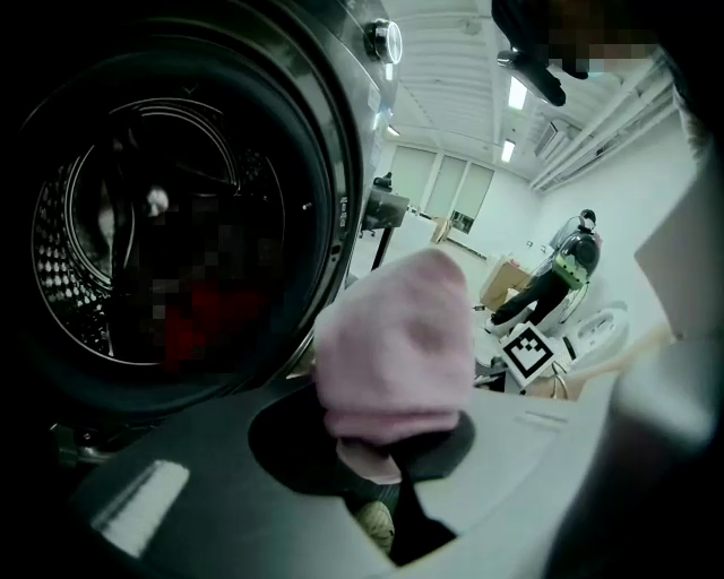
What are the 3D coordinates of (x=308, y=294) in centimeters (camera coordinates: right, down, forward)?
(-8.5, 1.5, 28.8)

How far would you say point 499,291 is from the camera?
183.2 cm

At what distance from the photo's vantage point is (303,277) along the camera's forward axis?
10.65 inches

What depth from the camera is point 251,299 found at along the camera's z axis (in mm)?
287

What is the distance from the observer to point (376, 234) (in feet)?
10.50

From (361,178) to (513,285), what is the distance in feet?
8.05

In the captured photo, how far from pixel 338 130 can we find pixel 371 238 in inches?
115.64

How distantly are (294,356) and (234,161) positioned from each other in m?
0.56

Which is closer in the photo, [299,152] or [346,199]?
[299,152]

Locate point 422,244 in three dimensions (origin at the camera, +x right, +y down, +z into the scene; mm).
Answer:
(1153, -737, 2874)

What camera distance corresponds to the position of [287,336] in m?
0.29

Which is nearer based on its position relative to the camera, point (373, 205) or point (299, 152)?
point (299, 152)

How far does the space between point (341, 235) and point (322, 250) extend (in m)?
0.04

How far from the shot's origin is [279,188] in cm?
22.7

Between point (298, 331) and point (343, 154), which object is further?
point (298, 331)

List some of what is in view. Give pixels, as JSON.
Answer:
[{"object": "pink garment", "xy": [396, 339]}, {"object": "washer", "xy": [136, 227]}]

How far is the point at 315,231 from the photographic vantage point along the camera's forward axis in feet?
0.76

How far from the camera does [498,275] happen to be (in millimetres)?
1795
